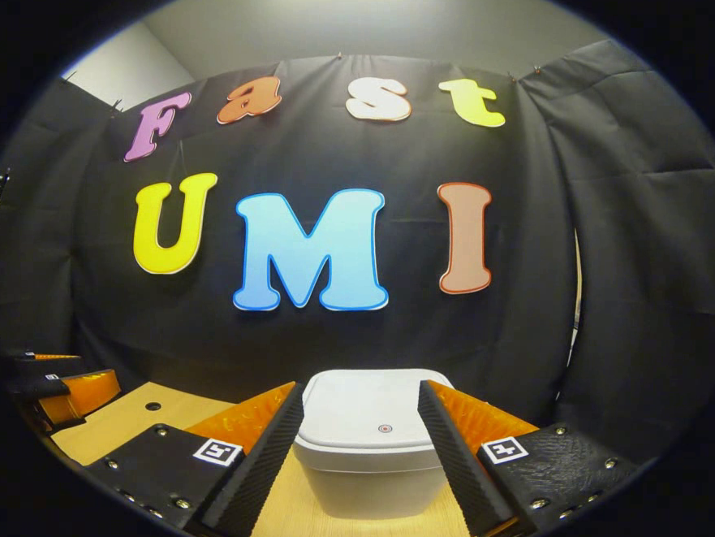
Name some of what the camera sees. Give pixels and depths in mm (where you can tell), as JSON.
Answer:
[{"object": "bin", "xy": [368, 448], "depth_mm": 195}, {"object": "table", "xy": [358, 535]}]

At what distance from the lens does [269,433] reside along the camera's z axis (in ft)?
0.267

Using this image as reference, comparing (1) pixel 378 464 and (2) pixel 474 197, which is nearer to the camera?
(1) pixel 378 464

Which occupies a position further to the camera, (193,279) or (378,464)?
(193,279)

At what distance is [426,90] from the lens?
2.023ft

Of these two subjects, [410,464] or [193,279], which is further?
[193,279]

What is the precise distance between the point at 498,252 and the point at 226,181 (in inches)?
28.61

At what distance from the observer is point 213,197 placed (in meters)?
0.565

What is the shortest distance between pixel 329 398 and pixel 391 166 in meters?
0.566

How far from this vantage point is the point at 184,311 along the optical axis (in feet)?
1.819

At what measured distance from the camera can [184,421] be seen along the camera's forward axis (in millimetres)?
448

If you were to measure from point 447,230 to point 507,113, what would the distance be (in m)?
0.562

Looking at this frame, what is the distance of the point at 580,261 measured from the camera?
1.628 feet

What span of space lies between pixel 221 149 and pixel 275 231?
33.8 cm

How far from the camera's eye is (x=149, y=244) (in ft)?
1.746

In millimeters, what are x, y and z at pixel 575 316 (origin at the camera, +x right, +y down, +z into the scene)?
(607, 146, 520)

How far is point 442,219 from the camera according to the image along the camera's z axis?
57.7 cm

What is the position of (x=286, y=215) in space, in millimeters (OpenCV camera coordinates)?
(-161, -136, 559)
